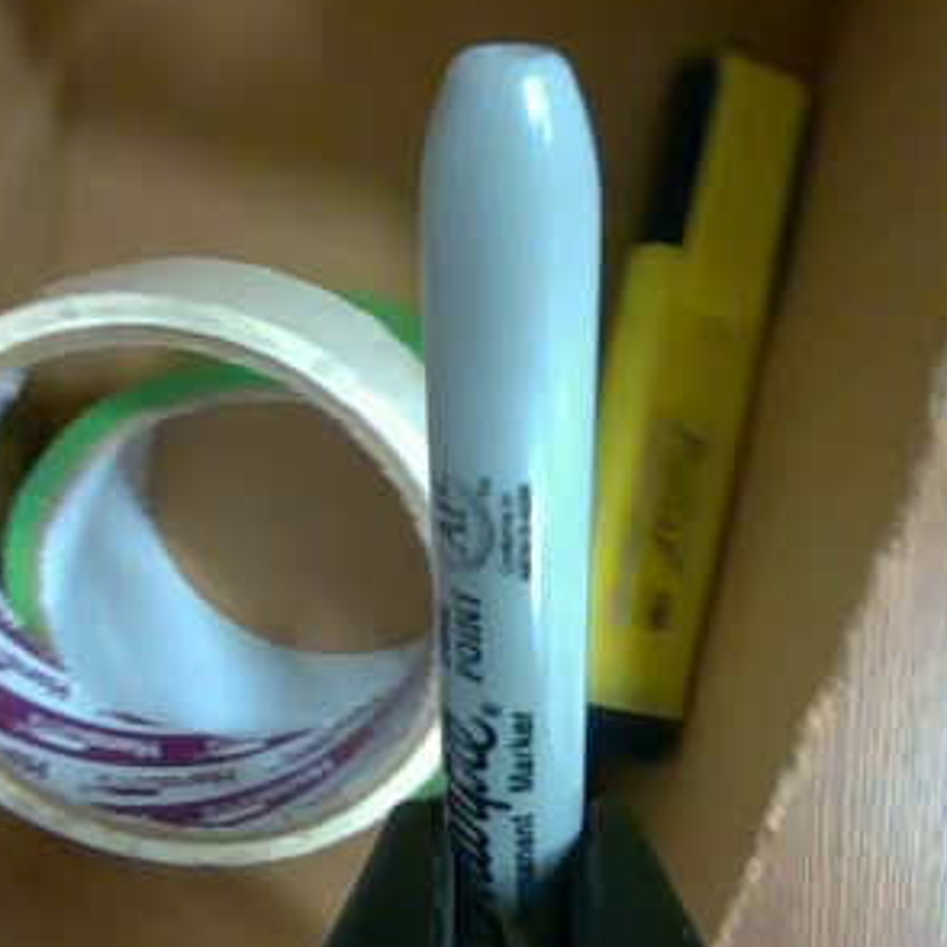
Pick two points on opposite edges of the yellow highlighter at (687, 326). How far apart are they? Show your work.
Actual size ≈ 11.7 cm
Edge pixels: (603, 756), (741, 58)
Apparent size = √((741 − 603)² + (756 − 58)²) = 712 px
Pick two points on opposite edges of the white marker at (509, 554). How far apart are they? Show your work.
Actual size ≈ 1.1 cm
Edge pixels: (436, 554), (587, 554)
Apparent size = 587 − 436 = 151 px
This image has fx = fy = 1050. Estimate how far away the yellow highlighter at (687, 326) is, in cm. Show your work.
Depth = focal length × actual size / apparent size = 1050 × 11.7 / 712 = 17.3 cm
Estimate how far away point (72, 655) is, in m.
0.179
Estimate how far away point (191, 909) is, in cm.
17.1
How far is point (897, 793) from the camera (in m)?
0.250
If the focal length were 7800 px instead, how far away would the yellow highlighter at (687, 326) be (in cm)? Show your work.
Depth = focal length × actual size / apparent size = 7800 × 11.7 / 712 = 128.2 cm
